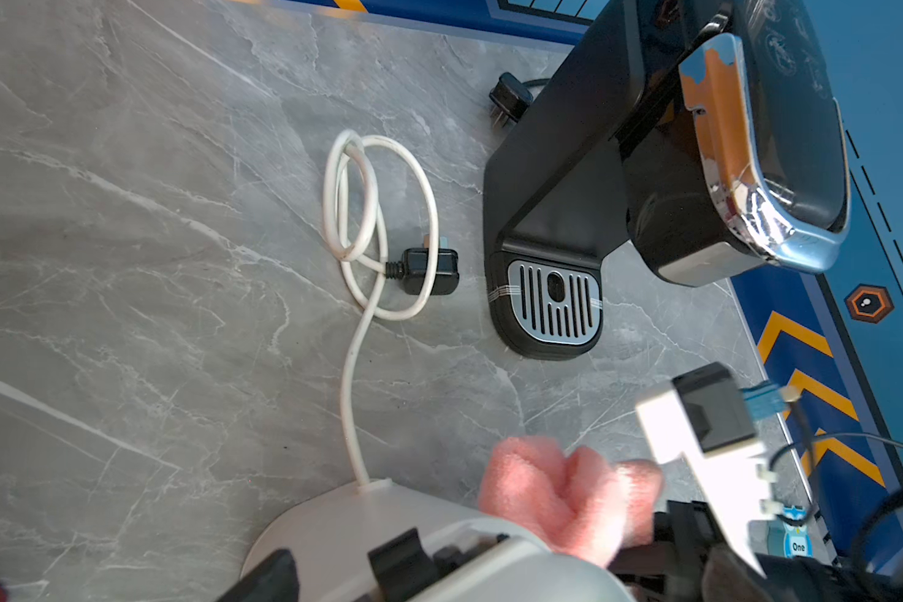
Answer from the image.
From the camera's view, if the gripper moved a little rightward, would the space between it and the black plug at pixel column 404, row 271 get smaller or larger?
larger
Relative to the black plug, which way, left or right in the camera view, is the gripper's sideways misalignment?
right
